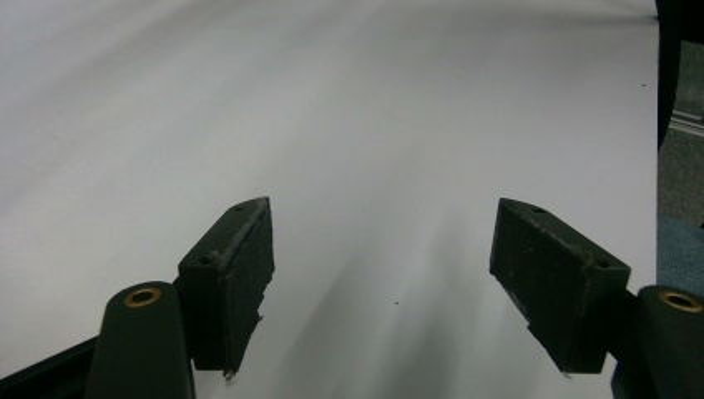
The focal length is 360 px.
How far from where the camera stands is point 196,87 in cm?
20.5

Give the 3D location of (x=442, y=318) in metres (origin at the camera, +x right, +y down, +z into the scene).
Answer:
(0.032, 0.042, 0.129)

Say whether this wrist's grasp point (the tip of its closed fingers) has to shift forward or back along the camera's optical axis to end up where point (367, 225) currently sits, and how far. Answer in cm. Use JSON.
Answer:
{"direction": "forward", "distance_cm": 3.8}

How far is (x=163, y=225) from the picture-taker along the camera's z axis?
0.501 feet

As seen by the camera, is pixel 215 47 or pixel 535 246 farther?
pixel 215 47

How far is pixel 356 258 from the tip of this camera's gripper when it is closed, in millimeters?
34

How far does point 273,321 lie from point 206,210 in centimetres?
5.9

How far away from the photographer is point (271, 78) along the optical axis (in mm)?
208

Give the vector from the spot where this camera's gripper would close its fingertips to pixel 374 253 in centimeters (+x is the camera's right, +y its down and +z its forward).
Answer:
(-0.1, 1.4, 3.0)

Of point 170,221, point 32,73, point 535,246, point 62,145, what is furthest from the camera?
point 32,73

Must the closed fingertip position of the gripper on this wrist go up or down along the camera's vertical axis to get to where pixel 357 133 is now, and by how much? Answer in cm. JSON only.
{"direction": "up", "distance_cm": 4.1}

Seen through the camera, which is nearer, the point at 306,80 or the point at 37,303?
the point at 37,303

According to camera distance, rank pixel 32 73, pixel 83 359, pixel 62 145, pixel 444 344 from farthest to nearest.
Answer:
pixel 32 73 → pixel 62 145 → pixel 444 344 → pixel 83 359

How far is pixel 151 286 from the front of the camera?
2.68 inches

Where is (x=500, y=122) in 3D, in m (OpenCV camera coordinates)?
(0.076, -0.040, 0.185)

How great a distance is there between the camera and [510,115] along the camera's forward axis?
18.8 centimetres

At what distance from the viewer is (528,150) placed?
0.174 m

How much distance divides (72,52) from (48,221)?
136mm

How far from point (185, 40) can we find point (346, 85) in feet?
0.380

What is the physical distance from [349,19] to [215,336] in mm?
232

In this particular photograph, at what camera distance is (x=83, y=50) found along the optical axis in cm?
22.9

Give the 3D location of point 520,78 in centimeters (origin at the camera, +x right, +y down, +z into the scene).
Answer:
(9.6, -6.9, 20.5)

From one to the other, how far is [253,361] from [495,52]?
214 millimetres

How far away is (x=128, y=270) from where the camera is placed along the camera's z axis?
0.463 feet

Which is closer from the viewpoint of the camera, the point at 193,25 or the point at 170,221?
the point at 170,221

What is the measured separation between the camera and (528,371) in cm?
11.8

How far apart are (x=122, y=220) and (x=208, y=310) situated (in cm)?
11.5
